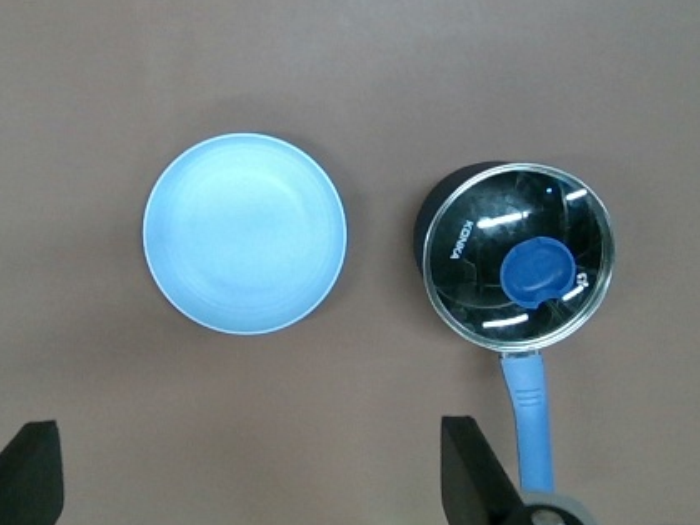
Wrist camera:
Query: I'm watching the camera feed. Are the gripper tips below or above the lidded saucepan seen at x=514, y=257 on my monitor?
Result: below
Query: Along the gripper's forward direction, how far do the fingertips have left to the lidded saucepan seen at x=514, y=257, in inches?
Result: 15.0in
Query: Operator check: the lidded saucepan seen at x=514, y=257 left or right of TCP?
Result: right
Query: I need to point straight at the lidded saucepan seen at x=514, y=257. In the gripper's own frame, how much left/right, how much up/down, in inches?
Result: right 7.9in; down 1.5in
